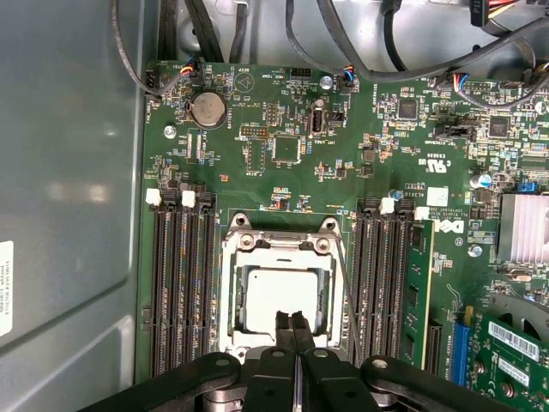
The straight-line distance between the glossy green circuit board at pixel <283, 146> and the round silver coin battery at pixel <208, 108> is 51 mm.
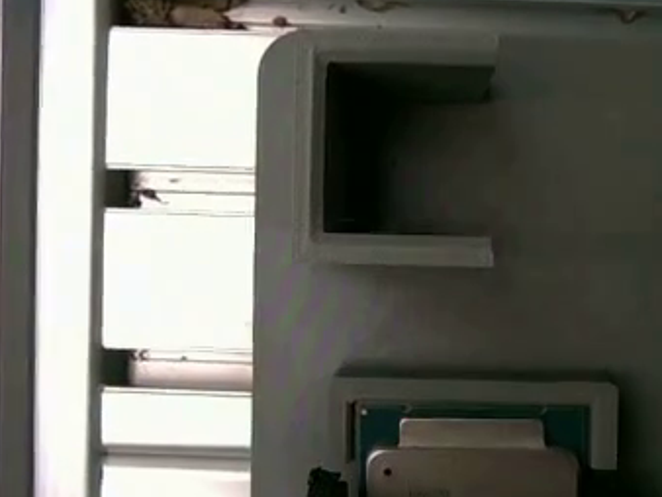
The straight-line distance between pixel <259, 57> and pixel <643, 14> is 85 mm.
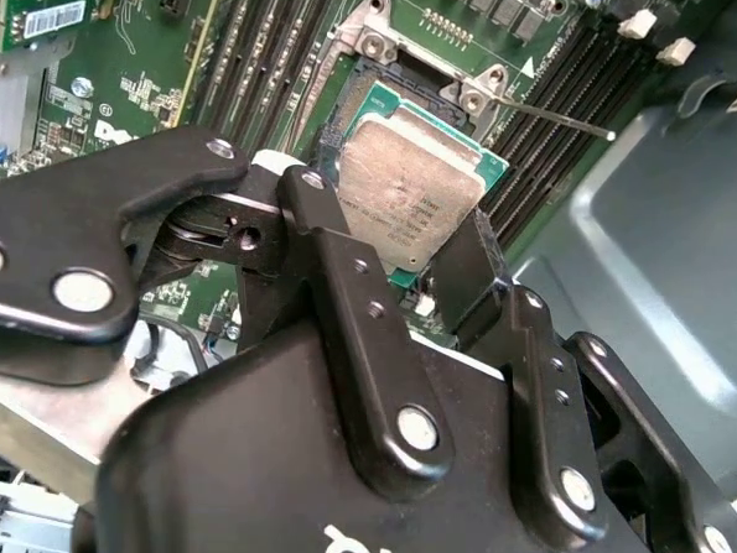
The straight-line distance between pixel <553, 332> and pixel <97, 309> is 94 mm.
